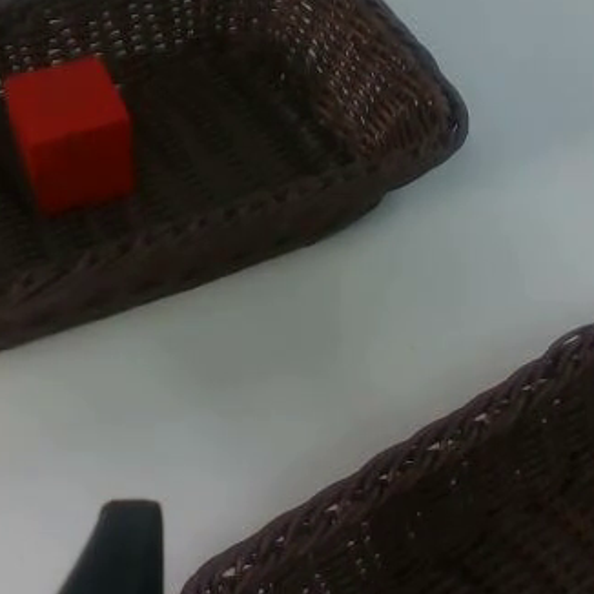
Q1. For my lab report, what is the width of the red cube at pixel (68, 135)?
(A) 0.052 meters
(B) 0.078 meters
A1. A

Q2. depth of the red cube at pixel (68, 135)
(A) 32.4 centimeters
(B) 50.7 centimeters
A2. B

